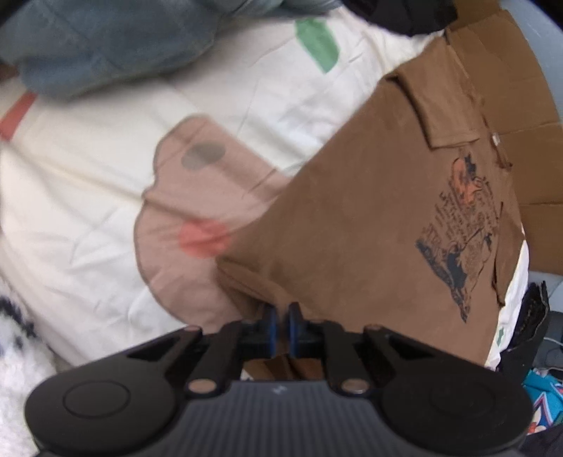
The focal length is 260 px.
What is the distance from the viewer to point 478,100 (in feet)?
1.188

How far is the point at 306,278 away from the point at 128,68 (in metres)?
0.215

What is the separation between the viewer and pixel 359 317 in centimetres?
24.3

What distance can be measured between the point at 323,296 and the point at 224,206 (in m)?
0.114

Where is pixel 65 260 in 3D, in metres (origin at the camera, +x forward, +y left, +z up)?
(0.140, 0.153, -0.010)

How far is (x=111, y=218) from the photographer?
0.157m

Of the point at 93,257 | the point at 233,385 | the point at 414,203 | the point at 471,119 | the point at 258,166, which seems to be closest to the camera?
the point at 233,385

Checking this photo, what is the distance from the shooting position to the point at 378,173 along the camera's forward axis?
0.249m

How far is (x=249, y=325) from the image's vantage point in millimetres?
106

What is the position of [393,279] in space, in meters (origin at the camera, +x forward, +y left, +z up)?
(0.262, -0.123, -0.035)

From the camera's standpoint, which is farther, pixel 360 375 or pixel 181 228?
pixel 181 228

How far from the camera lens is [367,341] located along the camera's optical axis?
0.088 m

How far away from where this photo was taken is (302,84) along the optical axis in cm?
20.6

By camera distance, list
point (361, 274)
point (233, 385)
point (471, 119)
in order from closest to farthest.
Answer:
point (233, 385)
point (361, 274)
point (471, 119)

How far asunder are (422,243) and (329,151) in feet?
0.537

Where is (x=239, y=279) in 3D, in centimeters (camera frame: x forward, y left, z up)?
(17.6, 2.7, -2.2)

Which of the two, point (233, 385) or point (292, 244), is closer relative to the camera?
point (233, 385)

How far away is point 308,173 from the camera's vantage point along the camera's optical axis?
0.215 meters

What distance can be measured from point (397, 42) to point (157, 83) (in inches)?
12.60

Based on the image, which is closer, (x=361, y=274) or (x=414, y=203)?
(x=361, y=274)

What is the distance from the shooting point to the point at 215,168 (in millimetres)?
188

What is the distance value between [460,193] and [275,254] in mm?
316

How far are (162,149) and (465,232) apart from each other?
0.415 meters
